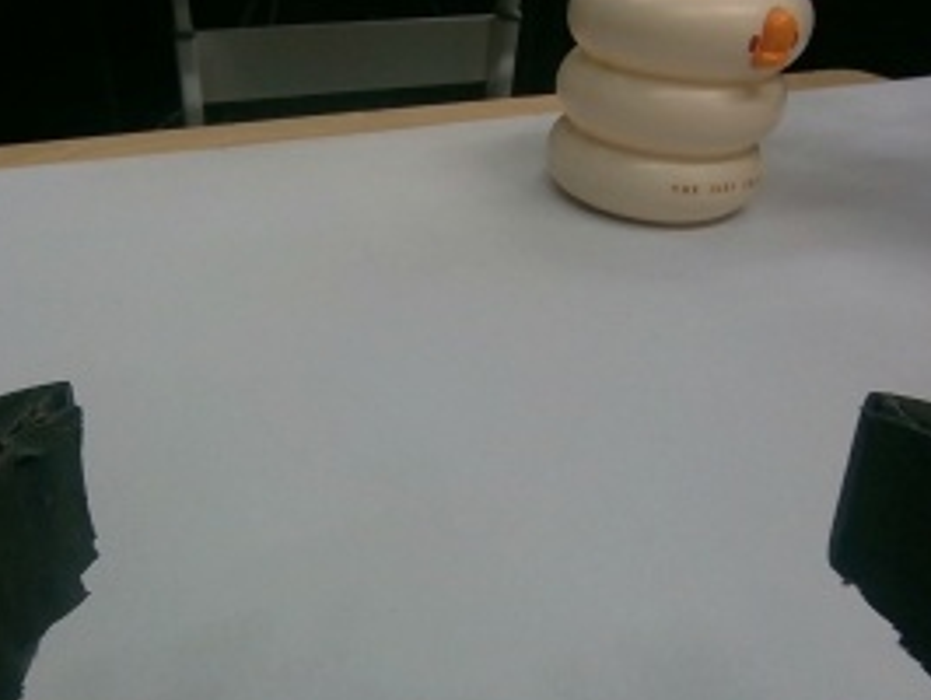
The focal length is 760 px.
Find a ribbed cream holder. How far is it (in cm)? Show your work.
Position in the image: (670, 75)
Edges: (557, 82), (783, 110)
Size in the image = √((783 - 557)² + (110 - 82)²) = 228 px
Actual size ≈ 9.8 cm
Depth = focal length · actual size / size in the image = 760 · 9.8 / 228 = 32.7 cm
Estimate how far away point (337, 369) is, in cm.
25.6
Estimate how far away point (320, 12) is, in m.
1.835
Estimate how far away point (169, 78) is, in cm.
163.9
